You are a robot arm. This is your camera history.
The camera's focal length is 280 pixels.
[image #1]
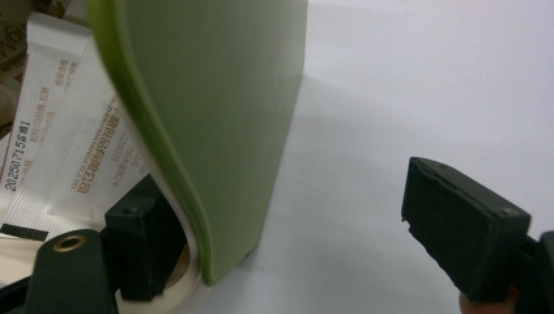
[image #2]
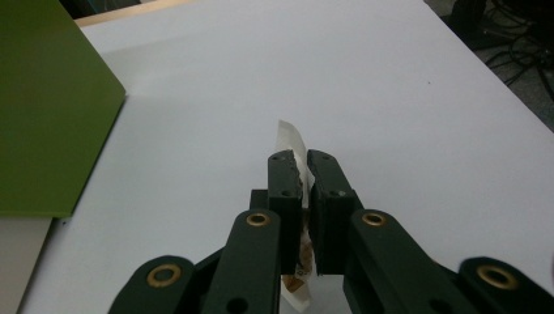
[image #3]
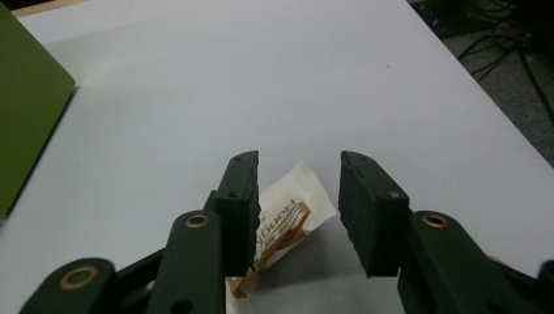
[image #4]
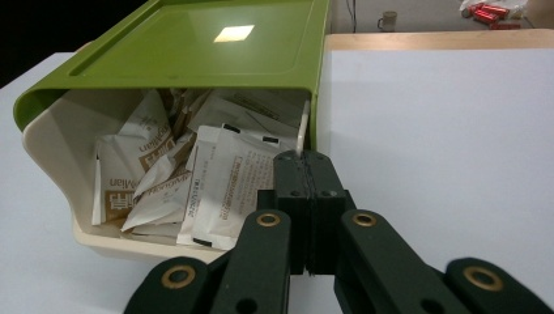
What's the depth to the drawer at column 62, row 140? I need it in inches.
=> 5.9
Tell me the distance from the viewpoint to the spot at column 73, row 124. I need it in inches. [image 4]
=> 6.1
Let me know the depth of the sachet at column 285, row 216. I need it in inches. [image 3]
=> 4.6
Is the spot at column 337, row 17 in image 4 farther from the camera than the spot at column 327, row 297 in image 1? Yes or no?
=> Yes
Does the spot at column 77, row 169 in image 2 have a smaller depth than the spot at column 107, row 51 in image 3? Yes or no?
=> Yes
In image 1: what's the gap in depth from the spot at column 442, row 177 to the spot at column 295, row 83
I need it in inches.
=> 3.5
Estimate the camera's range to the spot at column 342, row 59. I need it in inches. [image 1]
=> 8.0
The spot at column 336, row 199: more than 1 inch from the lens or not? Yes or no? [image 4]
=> Yes
